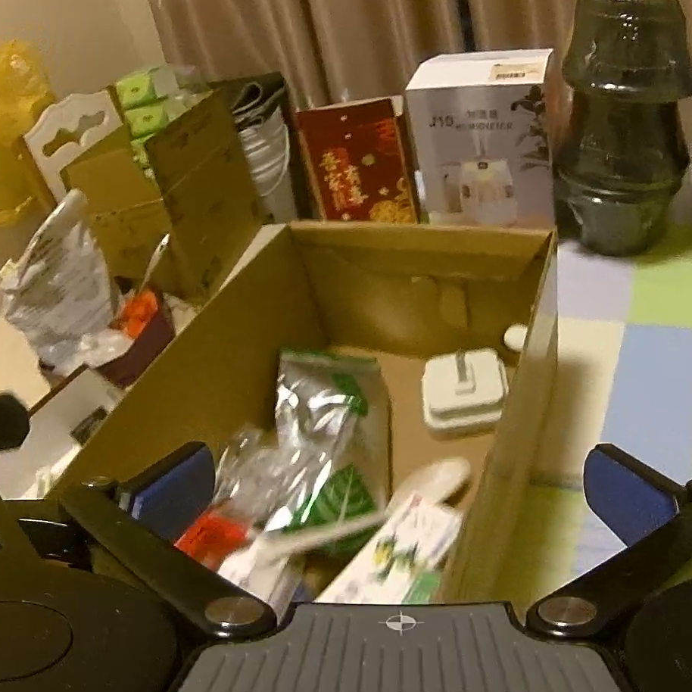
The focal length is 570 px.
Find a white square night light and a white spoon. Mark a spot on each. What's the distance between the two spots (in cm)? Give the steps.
White square night light: pixel (462, 386), depth ~ 40.3 cm
White spoon: pixel (439, 482), depth ~ 36.2 cm
Difference in the image plane ~ 6.2 cm
Depth difference = 40.3 - 36.2 = 4.1 cm
Distance = sqrt(difference in the image plane**2 + depth difference**2) = sqrt(6.2**2 + 4.1**2) = 7.4 cm
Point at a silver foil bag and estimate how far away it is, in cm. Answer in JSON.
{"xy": [323, 406], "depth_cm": 39.5}
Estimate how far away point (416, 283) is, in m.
0.428
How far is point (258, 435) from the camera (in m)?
0.386
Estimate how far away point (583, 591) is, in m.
0.061
